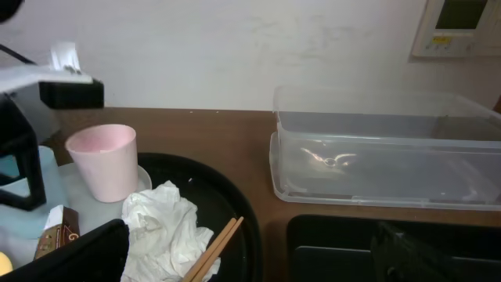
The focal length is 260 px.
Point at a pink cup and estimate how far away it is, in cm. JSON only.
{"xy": [115, 163], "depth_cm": 29.8}
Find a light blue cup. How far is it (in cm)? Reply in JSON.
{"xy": [23, 222], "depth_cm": 26.8}
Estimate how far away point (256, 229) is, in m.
0.283
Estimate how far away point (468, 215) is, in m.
0.329
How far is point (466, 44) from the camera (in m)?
0.528
